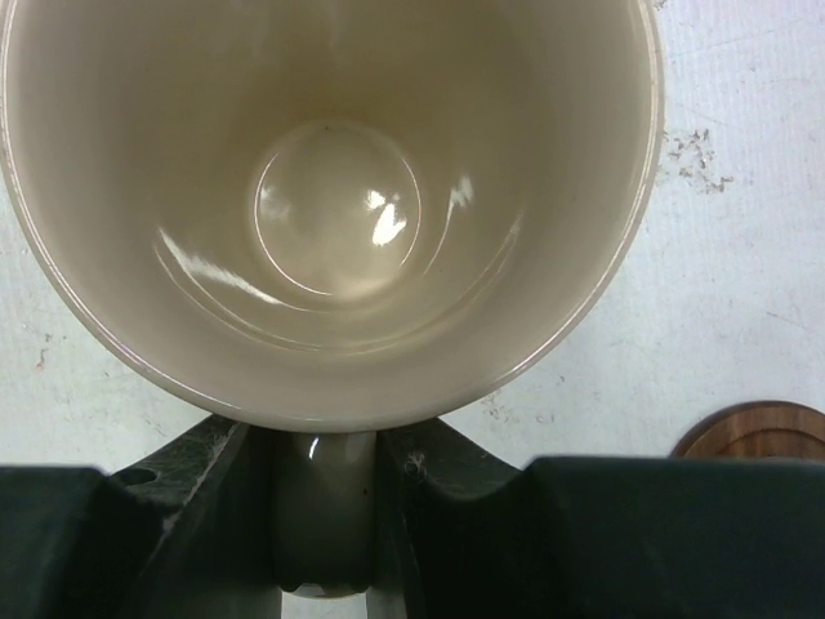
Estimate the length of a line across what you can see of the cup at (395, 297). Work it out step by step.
Physical span ≈ 7.6 cm
Edges: (62, 297), (596, 297)
Span in the image = 596 - 62 = 534 px
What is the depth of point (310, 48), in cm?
13.5
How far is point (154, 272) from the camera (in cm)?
10.8
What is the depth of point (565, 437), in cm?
22.7
